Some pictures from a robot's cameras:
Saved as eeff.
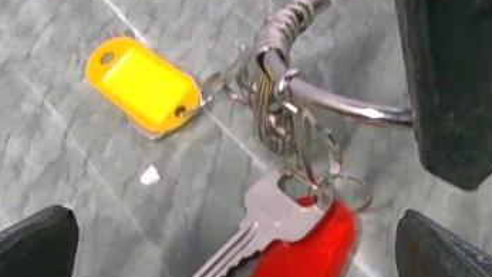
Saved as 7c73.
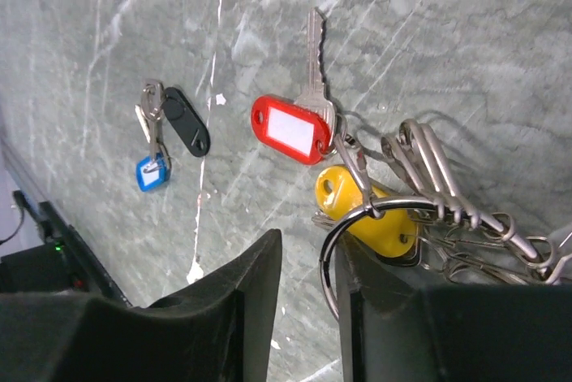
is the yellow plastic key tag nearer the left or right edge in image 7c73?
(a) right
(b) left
a
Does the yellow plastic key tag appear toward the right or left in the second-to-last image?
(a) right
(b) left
b
